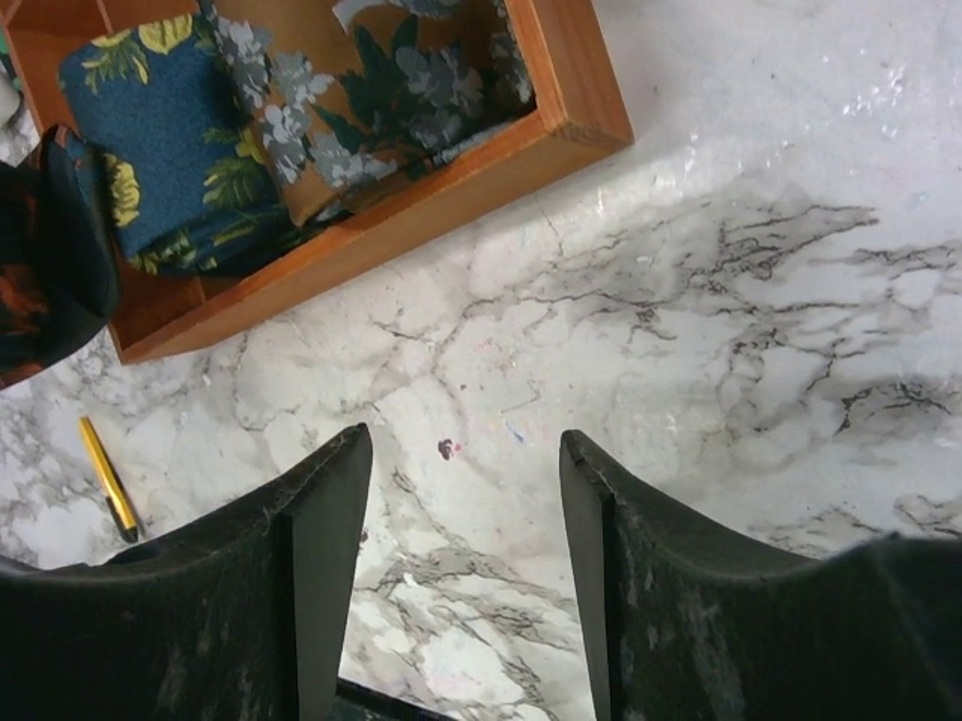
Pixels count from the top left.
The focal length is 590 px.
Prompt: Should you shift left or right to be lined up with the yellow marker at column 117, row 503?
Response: Left

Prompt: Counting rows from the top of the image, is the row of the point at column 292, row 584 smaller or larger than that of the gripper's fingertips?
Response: Larger

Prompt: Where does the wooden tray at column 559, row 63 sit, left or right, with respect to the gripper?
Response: Right

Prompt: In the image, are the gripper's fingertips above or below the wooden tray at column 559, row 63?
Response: Below

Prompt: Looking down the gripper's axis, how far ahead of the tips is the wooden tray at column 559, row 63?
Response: 7.0 cm

